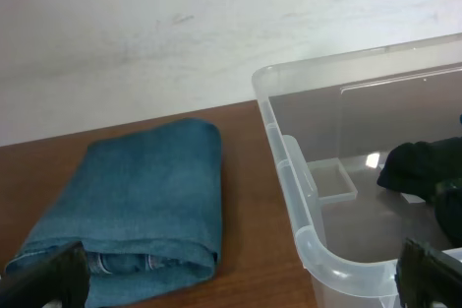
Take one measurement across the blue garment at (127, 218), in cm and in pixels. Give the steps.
Actual size ≈ 19.3 cm
Edges: (22, 245), (220, 195)
Size in pixels = √((220 - 22)² + (245 - 195)²) = 204 px
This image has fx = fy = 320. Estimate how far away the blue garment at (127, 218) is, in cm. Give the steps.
Distance from the camera = focal length · actual size / size in pixels = 320 · 19.3 / 204 = 30.3 cm
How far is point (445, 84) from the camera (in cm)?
36.8
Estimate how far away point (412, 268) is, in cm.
8.7
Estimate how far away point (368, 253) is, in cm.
28.5
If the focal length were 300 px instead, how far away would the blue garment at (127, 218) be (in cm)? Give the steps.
Distance from the camera = focal length · actual size / size in pixels = 300 · 19.3 / 204 = 28.4 cm
